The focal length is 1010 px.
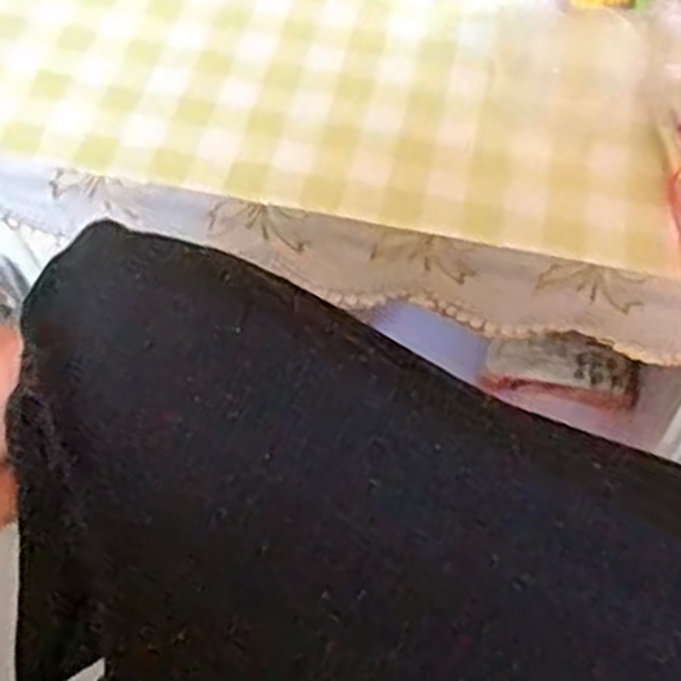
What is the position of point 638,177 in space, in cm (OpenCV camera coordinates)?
(22.1, -12.1, 74.1)

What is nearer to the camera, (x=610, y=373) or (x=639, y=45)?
(x=639, y=45)

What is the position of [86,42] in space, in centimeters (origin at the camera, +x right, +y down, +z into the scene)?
(-20.9, -24.5, 81.1)

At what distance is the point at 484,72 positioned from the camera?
2.621 ft

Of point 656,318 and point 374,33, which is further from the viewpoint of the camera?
point 374,33

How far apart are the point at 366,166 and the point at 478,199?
8.7cm

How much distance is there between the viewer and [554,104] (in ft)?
2.54

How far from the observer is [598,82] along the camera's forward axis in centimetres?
77.8

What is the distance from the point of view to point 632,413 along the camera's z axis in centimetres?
103.5

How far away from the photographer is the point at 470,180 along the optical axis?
743 millimetres

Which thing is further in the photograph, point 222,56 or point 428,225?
point 222,56

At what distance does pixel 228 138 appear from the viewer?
75.7cm

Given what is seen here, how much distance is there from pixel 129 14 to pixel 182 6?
1.75 inches

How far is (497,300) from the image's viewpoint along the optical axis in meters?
0.75

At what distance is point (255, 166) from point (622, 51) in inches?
12.12

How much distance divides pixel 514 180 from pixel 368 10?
217 mm

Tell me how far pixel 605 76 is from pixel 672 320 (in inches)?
7.85

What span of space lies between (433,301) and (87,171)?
277mm

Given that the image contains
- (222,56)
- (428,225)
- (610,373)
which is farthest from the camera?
(610,373)

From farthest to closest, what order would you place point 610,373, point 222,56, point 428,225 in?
1. point 610,373
2. point 222,56
3. point 428,225

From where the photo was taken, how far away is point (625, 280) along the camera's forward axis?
713 mm

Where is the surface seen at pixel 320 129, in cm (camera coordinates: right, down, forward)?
(-1.5, -16.2, 76.4)

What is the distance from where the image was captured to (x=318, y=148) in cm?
75.4
